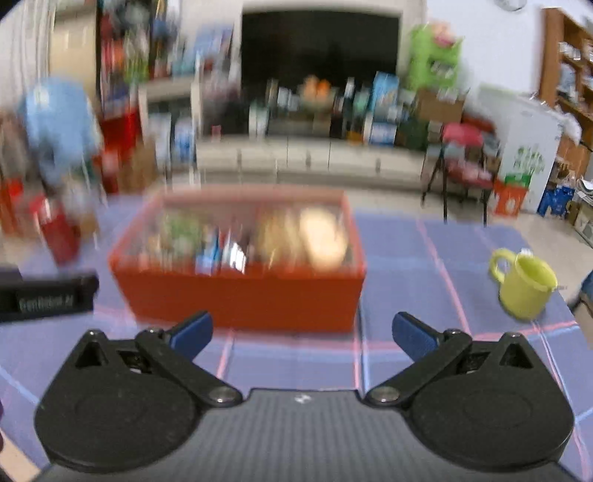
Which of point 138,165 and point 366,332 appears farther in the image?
point 138,165

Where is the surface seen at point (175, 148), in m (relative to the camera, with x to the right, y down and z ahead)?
(-0.835, -0.624, 1.558)

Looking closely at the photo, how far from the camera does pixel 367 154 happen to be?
1.490m

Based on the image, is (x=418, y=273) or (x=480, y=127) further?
(x=480, y=127)

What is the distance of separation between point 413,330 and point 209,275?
203 millimetres

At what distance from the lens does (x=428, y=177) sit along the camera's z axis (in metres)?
1.513

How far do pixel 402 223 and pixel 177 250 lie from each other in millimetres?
427

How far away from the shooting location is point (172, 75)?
136.5cm

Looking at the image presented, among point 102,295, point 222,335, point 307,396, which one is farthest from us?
point 102,295

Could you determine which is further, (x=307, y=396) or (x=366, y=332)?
(x=366, y=332)

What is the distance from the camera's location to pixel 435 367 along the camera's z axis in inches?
2.62

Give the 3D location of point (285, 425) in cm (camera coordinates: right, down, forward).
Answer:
(-0.4, 3.6, 4.7)

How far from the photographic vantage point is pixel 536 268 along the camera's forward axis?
13.22 inches

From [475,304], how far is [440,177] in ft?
4.247

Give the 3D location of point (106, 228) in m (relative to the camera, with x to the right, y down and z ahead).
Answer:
(-0.441, -0.039, 0.494)

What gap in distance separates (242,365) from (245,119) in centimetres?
163.0

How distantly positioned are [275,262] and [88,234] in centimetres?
42.2

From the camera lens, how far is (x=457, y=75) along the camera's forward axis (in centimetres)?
156.5

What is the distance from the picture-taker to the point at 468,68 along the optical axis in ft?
4.966

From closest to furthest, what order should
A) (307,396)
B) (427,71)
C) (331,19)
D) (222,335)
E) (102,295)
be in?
(307,396), (222,335), (102,295), (331,19), (427,71)

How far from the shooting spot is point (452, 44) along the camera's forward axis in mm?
1301

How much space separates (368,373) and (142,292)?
0.890ft

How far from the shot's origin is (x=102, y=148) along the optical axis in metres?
1.124
